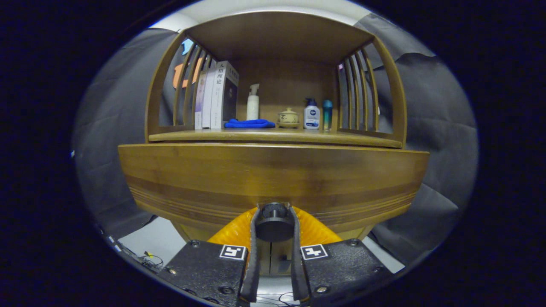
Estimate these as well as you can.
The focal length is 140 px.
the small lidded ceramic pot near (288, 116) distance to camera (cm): 45.6
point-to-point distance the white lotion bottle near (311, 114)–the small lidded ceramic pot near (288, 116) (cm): 10.4
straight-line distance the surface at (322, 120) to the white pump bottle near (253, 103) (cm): 28.8
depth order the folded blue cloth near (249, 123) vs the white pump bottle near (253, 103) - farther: white pump bottle
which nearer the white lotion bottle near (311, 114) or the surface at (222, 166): surface at (222, 166)
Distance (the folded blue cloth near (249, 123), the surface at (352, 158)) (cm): 33.2
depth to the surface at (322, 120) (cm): 53.3
